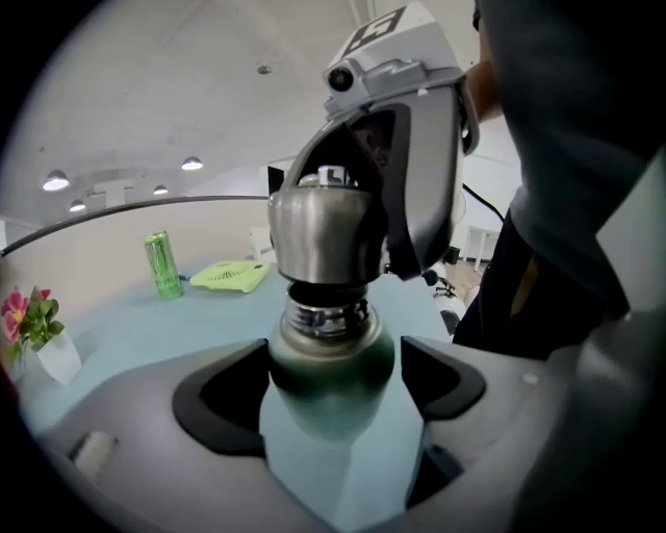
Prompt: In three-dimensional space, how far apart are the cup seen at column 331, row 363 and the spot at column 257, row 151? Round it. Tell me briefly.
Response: Best guess: 464 centimeters.

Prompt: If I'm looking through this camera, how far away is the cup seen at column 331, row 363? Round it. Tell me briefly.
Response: 7 centimeters from the camera.

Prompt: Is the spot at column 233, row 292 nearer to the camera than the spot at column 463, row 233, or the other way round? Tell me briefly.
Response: The spot at column 233, row 292, I think.

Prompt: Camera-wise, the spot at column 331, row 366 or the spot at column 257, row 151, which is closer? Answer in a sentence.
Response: The spot at column 331, row 366 sits closer.

